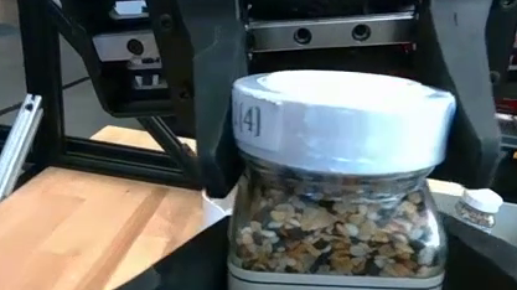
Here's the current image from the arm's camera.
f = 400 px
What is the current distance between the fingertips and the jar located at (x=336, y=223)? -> Approximately 3.7 centimeters.
